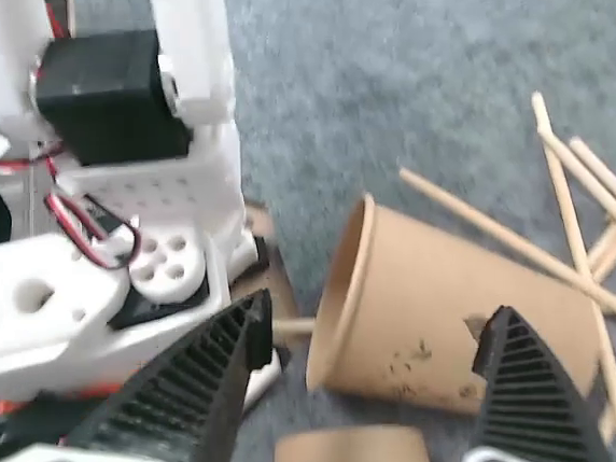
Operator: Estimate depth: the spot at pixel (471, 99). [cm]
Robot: 26.9 cm
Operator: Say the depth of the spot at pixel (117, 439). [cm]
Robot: 8.1 cm
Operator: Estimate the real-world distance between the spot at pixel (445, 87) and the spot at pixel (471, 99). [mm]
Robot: 16 mm
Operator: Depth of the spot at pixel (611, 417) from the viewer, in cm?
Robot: 19.9 cm
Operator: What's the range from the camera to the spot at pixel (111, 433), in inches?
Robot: 3.2 in
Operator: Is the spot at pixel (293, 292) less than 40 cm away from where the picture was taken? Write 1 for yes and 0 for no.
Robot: 1
